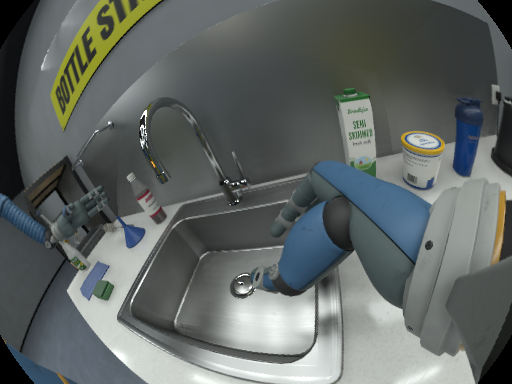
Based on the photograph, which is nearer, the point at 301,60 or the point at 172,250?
the point at 301,60

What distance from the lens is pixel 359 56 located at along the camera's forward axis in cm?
30.2

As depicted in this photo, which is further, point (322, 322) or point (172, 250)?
point (172, 250)

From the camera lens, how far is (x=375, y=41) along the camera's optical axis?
0.261 meters

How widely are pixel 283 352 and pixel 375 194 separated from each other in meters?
0.416

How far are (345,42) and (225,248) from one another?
0.754 metres

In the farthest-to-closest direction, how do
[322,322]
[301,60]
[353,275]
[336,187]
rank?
[301,60], [353,275], [322,322], [336,187]

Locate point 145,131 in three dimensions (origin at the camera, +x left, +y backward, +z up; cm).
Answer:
(19.4, -25.5, 10.6)

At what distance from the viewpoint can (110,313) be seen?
30.4 centimetres

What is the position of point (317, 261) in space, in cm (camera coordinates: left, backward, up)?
(-4.3, -11.1, -4.8)

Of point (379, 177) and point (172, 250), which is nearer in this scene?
point (379, 177)

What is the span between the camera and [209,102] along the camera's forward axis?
0.449 meters

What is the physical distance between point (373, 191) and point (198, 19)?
56.2cm

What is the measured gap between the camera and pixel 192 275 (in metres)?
0.574

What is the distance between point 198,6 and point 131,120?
0.457 metres

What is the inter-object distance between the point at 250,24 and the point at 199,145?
397 millimetres

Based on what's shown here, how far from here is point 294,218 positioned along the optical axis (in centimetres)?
26.1

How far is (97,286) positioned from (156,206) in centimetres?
39.5

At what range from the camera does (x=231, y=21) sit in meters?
0.300

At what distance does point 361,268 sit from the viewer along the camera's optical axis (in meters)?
0.239

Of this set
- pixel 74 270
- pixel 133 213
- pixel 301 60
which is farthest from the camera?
pixel 74 270

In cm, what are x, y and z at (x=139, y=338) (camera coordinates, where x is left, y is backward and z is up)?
(26.0, -23.4, -32.7)

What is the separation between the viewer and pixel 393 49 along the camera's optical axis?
10.06 inches
